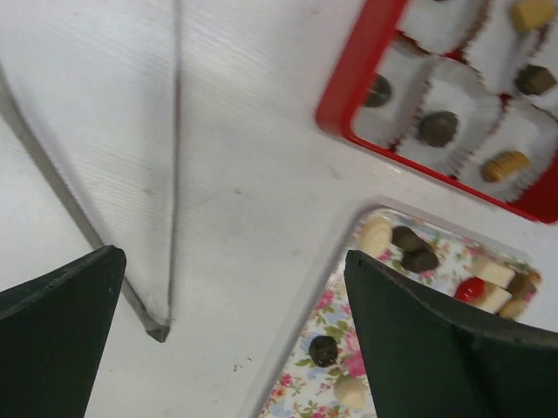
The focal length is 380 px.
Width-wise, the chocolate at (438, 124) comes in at 1.2 inches.
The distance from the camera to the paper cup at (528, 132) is 12.5 inches.
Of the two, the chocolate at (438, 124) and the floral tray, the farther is the floral tray.
